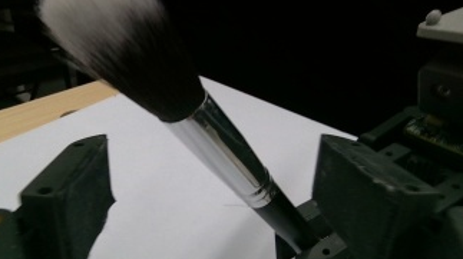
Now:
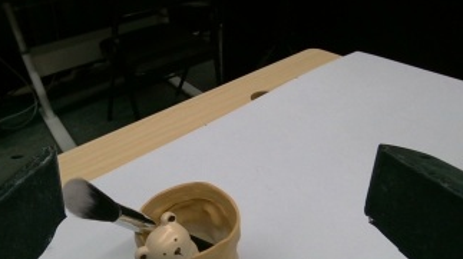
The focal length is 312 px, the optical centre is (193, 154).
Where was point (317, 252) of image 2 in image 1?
out of view
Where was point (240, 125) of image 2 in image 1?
[24, 152]
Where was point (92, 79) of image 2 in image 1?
out of view
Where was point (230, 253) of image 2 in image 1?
out of view
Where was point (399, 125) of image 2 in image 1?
hidden
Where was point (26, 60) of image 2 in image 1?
out of view
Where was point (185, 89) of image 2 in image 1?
hidden
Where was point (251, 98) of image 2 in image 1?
[61, 115]
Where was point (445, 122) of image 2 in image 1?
[258, 144]
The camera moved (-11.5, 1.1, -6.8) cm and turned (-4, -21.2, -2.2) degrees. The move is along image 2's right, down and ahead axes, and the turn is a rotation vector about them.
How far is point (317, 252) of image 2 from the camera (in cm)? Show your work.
Same point in image 1: out of view, so can't triangulate
Depth ≈ 28.5 cm
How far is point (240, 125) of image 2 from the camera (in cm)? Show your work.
Same point in image 1: (24, 152)
Lens distortion: small
Without the rotation = (24, 152) rotated by (4, 21.2, 2.2) degrees = (154, 128)
Disparity in x = 154 - 240 = -86 px
Pixels from centre = 154 - 193 = -39 px
Depth = (focal length * move right - pixels from centre * move ahead) / disparity = (312 * (-11.5) - (-39) * (-6.8)) / (-86) = (-3588 - 265.2) / (-86) = -3853.2 / (-86) = 44.8 cm
